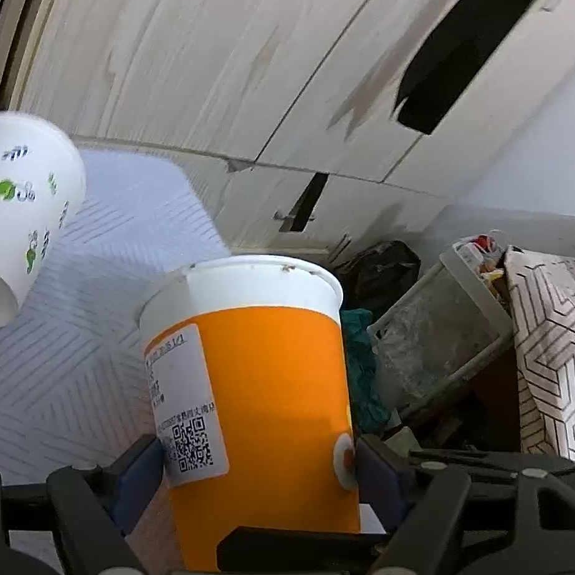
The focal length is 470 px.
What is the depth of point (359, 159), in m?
0.825
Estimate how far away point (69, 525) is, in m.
0.074
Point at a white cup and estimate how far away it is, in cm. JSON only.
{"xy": [14, 188], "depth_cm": 16.7}
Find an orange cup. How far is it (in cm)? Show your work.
Pixel: (243, 337)
Edges: (156, 425), (347, 392)
Apparent size = sqrt((347 - 156)**2 + (425 - 392)**2) = 194 px
Physical size ~ 6.5 cm
Depth = focal length * physical size / apparent size = 470 * 6.5 / 194 = 15.7 cm
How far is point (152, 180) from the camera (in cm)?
31.8
